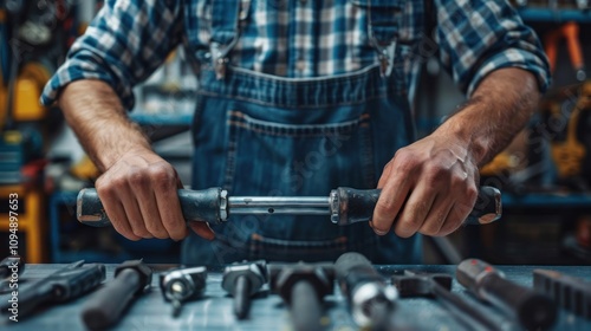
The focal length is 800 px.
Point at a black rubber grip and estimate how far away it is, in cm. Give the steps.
Location: (369, 199)
Edges: (338, 205), (501, 208)
Apparent size = √((501 - 338)² + (208 - 205)²) = 163 px
True size ≈ 19.0 cm
Distance = focal length × true size / apparent size = 800 × 19.0 / 163 = 93.3 cm
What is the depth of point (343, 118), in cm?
116.5
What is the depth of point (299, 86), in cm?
115.6
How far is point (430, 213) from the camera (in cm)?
95.7
